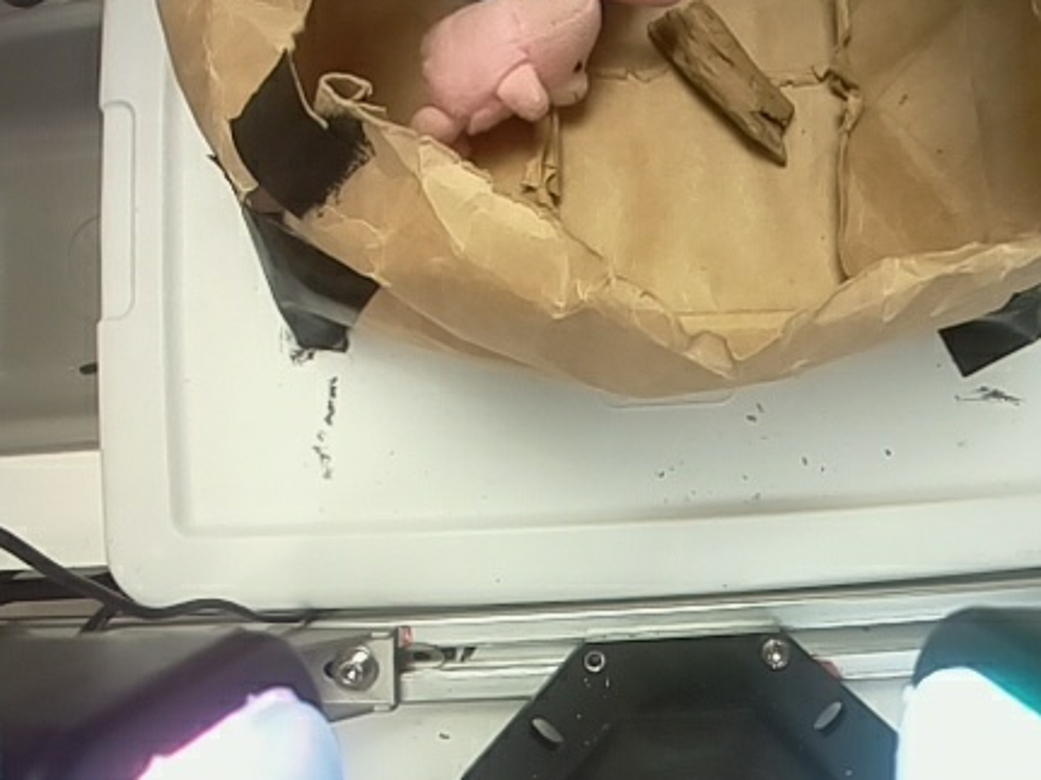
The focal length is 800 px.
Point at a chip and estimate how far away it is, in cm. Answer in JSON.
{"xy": [723, 80], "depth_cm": 27.7}
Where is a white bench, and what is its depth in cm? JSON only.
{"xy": [650, 474], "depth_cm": 28.3}
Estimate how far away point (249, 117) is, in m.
0.17
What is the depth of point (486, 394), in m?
0.29
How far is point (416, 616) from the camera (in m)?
0.28
